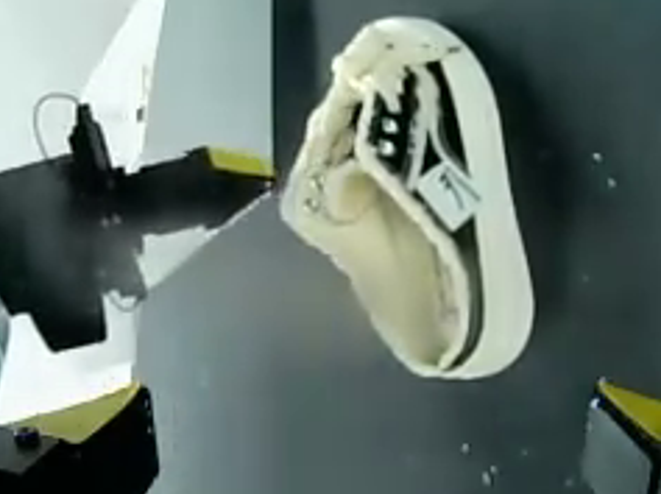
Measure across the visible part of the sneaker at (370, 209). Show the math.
Physical span ≈ 12.8 cm
Edge pixels: (294, 225), (507, 183)
Span in pixels = √((507 - 294)² + (225 - 183)²) = 217 px
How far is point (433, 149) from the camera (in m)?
0.330
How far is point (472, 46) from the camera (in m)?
0.406
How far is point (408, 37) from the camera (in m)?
0.380
